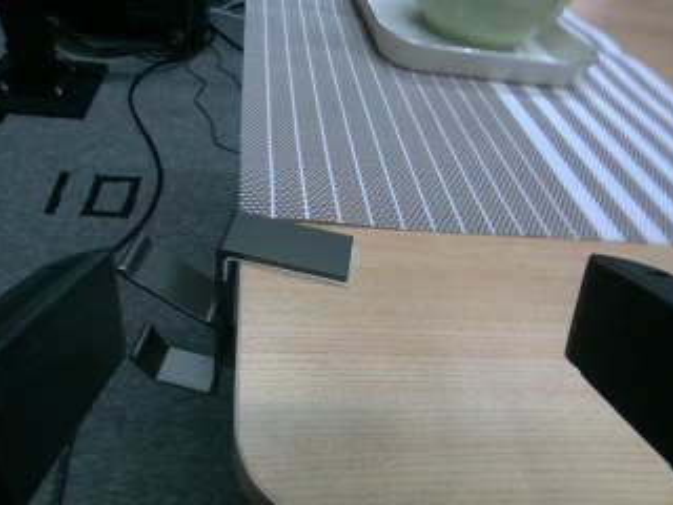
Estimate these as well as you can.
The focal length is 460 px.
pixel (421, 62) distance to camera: 11 inches
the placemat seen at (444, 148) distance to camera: 9 inches
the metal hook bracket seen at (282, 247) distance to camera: 6 inches
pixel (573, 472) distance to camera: 5 inches
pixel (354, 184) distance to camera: 8 inches
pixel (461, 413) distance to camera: 5 inches
